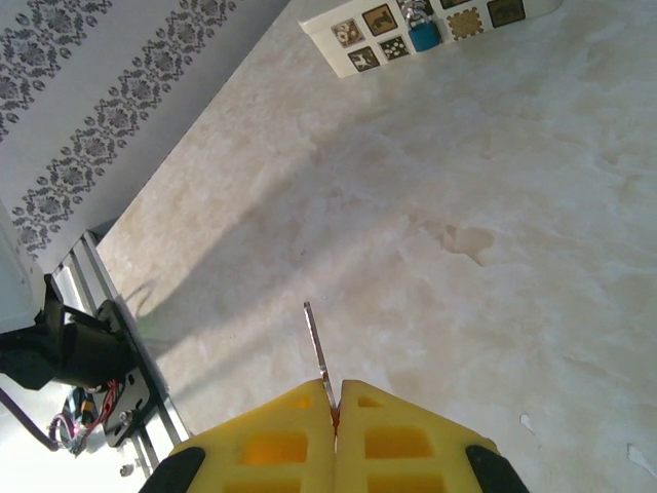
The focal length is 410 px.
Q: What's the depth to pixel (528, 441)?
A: 22.9 cm
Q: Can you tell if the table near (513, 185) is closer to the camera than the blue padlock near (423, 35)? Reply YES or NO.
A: YES
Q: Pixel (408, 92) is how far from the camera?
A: 41.1 cm
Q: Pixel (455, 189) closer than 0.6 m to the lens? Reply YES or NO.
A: YES
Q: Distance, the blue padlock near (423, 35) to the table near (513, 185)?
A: 19.4 cm
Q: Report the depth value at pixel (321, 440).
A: 6.6 cm
